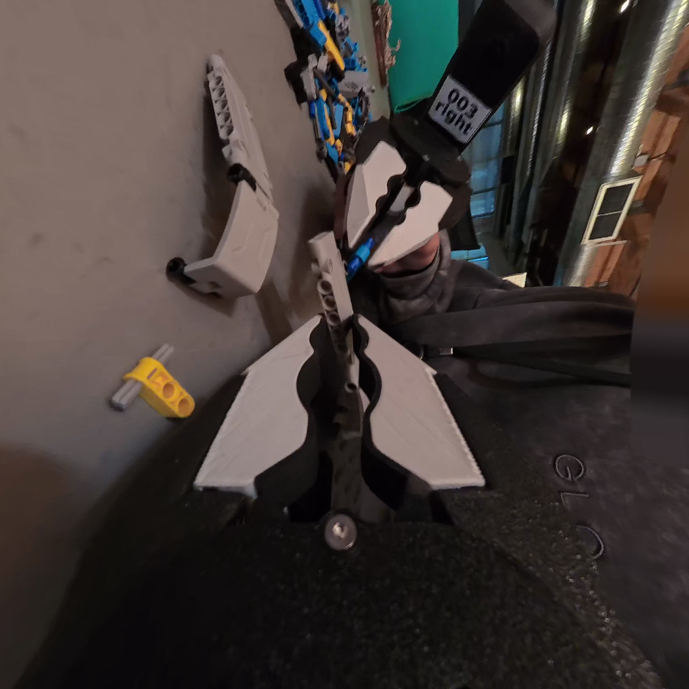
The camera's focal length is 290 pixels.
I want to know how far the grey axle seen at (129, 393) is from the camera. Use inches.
3.2
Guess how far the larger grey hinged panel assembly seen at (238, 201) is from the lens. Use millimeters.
101
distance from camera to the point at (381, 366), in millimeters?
98
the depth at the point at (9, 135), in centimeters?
6.7
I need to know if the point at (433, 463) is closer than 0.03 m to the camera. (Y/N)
N
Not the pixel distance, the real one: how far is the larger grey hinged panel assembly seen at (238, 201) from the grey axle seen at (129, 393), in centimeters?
7.1
